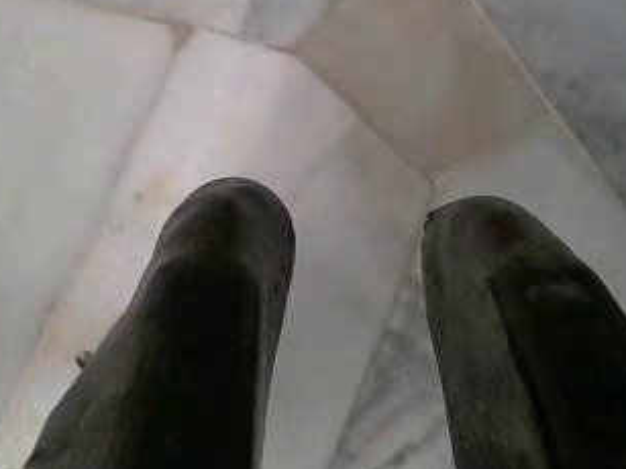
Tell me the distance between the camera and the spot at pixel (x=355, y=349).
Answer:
26.2 inches.
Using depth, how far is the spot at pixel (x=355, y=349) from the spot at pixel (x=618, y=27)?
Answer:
13.3 inches.
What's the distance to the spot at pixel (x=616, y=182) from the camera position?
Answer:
26.4 inches.
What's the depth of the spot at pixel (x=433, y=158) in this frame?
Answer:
26.0 inches.
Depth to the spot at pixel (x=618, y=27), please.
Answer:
26.2 inches.
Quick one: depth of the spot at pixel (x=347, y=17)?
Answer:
25.7 inches.
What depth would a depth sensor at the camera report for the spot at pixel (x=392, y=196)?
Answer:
26.0 inches.
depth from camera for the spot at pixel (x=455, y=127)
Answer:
26.0 inches.
